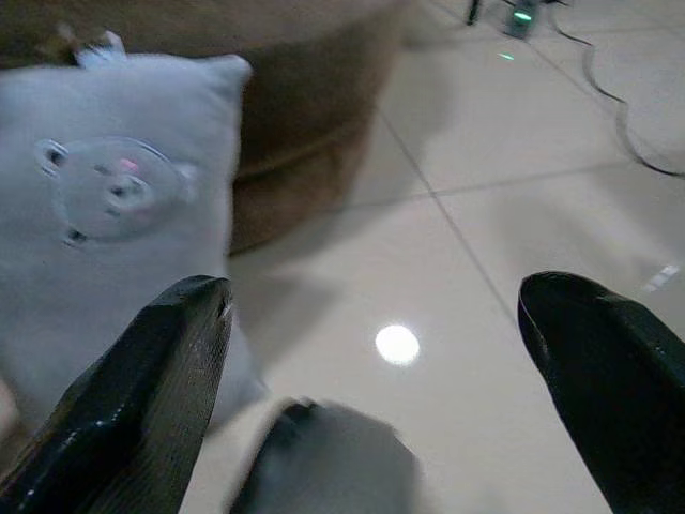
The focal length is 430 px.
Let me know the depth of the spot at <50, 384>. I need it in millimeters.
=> It's about 375 millimeters away.
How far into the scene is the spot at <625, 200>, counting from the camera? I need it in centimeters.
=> The depth is 88.3 centimeters.
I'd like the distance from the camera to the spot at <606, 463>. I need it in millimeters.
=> Estimated at 75 millimeters.
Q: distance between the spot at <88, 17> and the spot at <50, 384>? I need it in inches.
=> Approximately 11.9 inches.
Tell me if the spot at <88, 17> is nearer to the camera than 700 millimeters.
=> yes
